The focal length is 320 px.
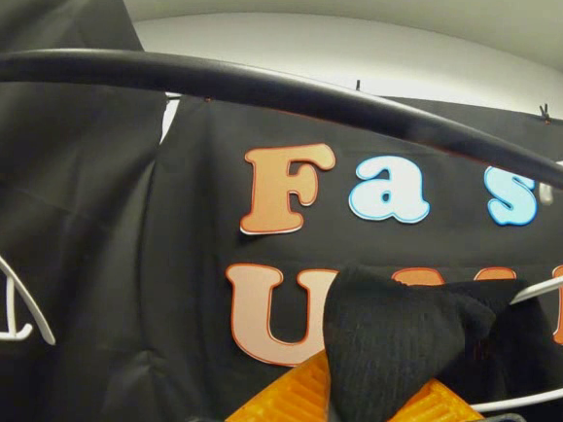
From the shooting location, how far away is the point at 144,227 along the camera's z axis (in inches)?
36.61

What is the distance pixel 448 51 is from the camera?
62.00 inches

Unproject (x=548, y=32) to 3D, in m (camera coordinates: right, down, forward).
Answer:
(1.889, -1.556, 1.289)

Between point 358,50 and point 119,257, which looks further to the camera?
point 358,50

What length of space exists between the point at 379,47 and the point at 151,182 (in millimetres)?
1570

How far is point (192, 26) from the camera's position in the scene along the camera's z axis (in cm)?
182.4

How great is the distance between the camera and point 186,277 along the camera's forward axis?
2.939 ft

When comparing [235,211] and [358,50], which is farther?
[358,50]

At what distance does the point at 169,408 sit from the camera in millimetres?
716

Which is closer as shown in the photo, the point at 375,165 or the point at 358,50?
the point at 375,165

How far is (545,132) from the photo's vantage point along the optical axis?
32.72 inches

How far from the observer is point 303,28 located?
5.549ft

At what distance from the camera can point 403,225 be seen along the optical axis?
2.628 feet

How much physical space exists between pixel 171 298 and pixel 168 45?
184.8 cm

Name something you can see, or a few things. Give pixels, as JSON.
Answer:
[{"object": "black garment", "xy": [395, 343]}]

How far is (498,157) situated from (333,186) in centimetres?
76.5

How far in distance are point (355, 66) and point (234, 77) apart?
1.719 meters

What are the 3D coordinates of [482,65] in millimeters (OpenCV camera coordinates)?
(1268, -1107, 1520)
